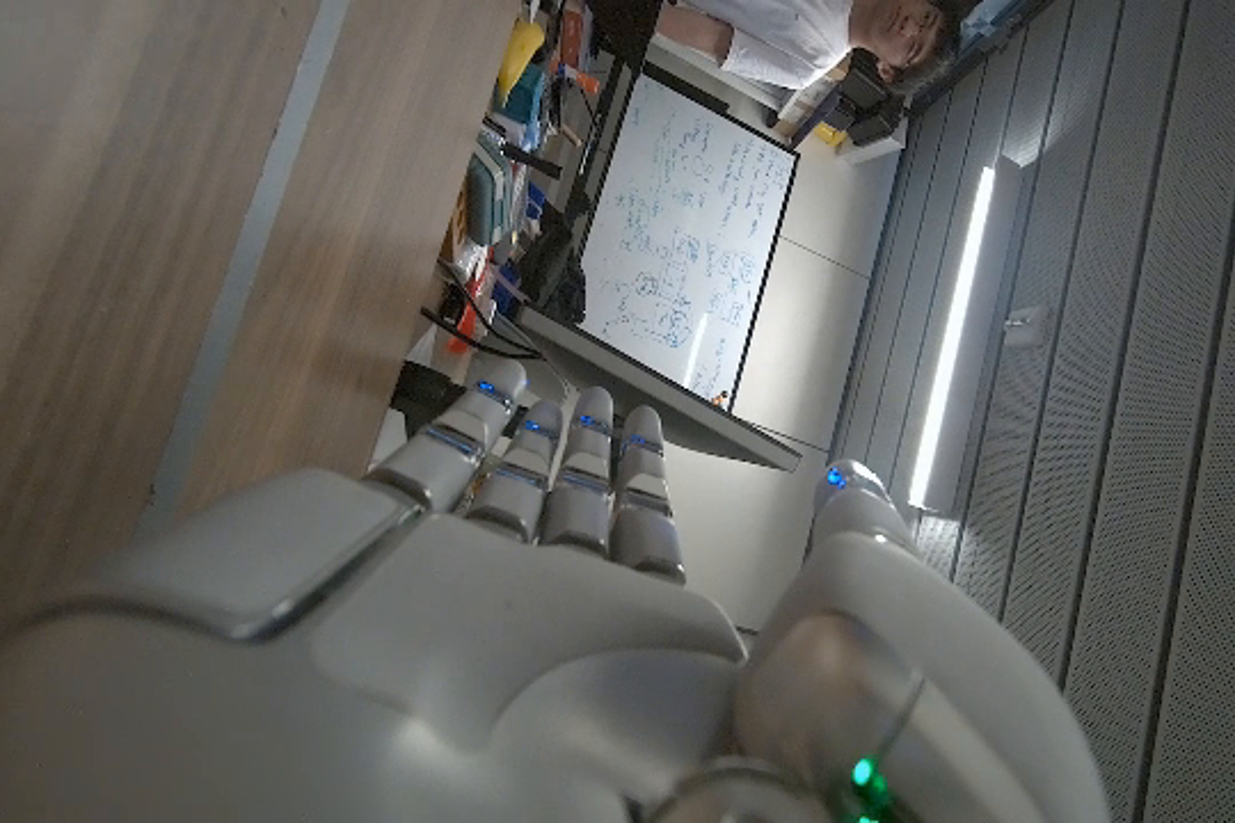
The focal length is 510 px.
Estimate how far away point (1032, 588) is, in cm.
143.6
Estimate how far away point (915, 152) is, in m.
2.58
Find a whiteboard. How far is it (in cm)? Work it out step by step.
Pixel: (698, 181)
Edges: (595, 215), (770, 261)
Size in pixels = √((770 − 595)² + (261 − 215)²) = 181 px
Physical size ≈ 76.5 cm
Depth = focal length × physical size ÷ size in pixels = 510 × 76.5 ÷ 181 = 215.6 cm
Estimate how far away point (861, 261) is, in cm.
259.7
